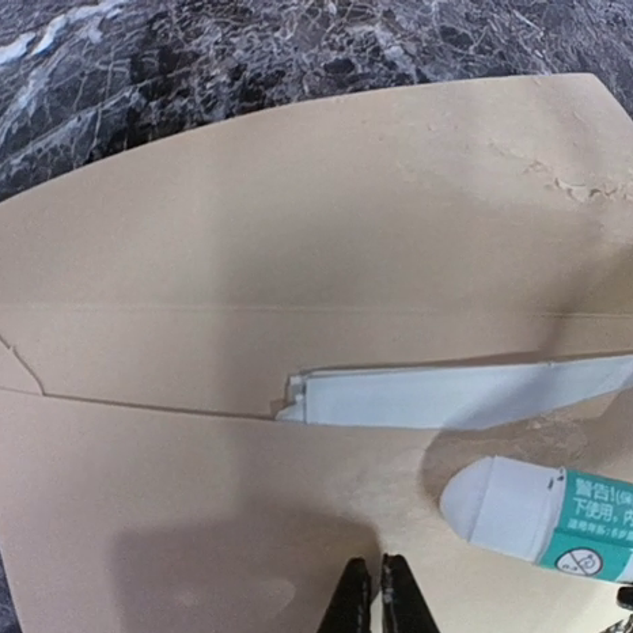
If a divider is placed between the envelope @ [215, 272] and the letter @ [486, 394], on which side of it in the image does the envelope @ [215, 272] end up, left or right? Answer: left
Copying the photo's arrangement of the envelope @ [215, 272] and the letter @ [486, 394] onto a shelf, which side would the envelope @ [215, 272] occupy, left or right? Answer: left
